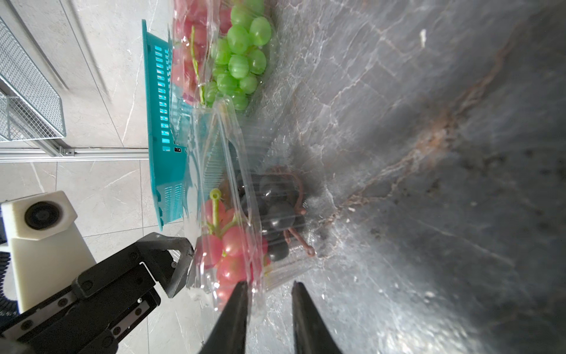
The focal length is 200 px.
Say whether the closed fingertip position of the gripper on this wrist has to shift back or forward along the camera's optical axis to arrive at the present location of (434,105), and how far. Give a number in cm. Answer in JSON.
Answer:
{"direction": "back", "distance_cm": 1.7}

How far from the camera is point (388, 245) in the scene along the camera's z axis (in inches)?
3.86

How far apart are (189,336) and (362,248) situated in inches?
34.19

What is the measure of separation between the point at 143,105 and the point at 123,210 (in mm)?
397

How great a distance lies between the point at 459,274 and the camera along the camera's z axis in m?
0.075

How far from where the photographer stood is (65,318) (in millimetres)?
150

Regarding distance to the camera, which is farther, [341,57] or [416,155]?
[341,57]

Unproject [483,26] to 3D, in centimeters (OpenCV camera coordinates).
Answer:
(7.0, -4.7, 6.6)

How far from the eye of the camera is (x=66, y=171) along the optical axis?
2.299 feet

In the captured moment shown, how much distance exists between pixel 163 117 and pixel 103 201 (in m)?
0.679

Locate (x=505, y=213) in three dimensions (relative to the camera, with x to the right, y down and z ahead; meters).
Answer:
(0.075, 0.011, 0.064)

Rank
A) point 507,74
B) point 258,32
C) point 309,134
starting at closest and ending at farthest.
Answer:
point 507,74 < point 309,134 < point 258,32

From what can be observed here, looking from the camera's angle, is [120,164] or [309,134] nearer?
[309,134]

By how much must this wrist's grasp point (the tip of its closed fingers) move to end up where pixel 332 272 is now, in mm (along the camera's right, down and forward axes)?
(40, 9, 37)

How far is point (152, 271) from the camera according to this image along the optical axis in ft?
0.654

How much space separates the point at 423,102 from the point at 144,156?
3.000 ft

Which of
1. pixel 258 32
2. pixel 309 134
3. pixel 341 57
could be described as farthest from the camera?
pixel 258 32

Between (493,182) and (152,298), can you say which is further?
(152,298)

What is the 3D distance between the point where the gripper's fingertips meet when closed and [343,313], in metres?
0.062

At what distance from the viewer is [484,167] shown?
67mm

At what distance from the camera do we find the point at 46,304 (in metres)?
0.147

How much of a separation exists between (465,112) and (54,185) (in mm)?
1021

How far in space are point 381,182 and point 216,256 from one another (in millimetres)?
103

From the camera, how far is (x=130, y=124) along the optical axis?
2.105 ft

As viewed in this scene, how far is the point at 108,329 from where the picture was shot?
0.164m

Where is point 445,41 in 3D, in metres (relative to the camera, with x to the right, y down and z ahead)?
(0.065, -0.048, 0.074)

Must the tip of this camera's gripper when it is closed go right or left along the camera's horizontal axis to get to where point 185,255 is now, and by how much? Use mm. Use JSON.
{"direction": "left", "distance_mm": 78}
